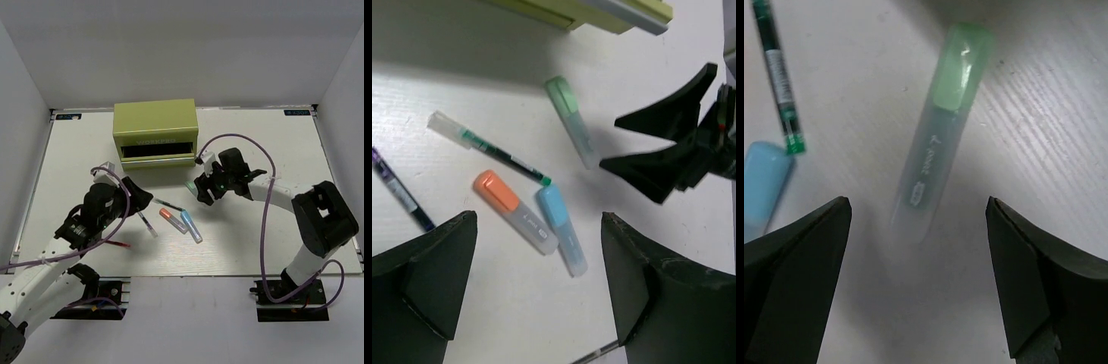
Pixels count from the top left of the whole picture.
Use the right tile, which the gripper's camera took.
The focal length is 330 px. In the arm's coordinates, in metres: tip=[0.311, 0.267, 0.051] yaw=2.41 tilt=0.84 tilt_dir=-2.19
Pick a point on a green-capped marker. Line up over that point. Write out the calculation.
Green-capped marker: at (938, 152)
Going straight down, the gripper lands at: (927, 196)
Error right in the image ≈ 0.007 m
Error up in the image ≈ 0.025 m
Image right, in the arm's axes = (cos(yaw), sin(yaw)) = (cos(2.41), sin(2.41)) = (-0.744, 0.668)
Image up, in the arm's axes = (-sin(yaw), cos(yaw)) = (-0.668, -0.744)
Move = error right × image right + error up × image up = 0.007 × (-0.744, 0.668) + 0.025 × (-0.668, -0.744) = (-0.022, -0.014) m
Goal = tip + move = (0.311, 0.267) + (-0.022, -0.014) = (0.289, 0.253) m
Distance to move = √((-0.022)² + (-0.014)²) = 0.026 m
Lined up to begin with (within 0.02 m)? 0.026 ≥ 0.02, so no
